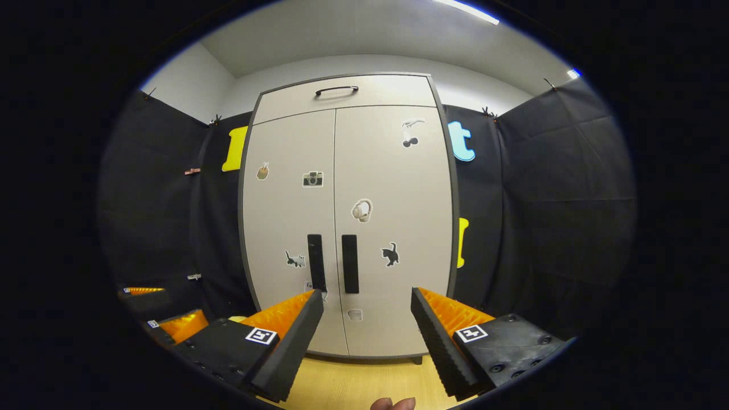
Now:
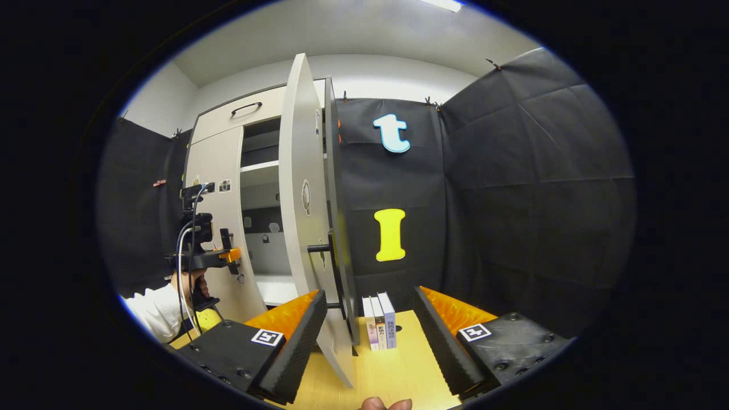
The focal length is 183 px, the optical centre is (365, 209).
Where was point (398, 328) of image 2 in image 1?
hidden
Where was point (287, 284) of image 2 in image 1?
hidden
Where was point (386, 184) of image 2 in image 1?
hidden
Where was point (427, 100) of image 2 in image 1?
[484, 110]
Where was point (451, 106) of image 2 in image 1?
[510, 119]
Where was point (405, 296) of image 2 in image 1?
hidden
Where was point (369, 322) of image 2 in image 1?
hidden
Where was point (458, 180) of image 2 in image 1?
[516, 193]
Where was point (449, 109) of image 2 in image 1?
[508, 121]
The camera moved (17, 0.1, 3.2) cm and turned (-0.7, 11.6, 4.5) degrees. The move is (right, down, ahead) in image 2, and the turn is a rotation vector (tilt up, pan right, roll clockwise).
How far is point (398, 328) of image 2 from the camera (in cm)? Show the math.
Match in image 1: hidden, so can't triangulate
Estimated depth ≈ 60.6 cm
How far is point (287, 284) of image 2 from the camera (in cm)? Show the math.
Match in image 1: hidden, so can't triangulate
Estimated depth ≈ 59.0 cm
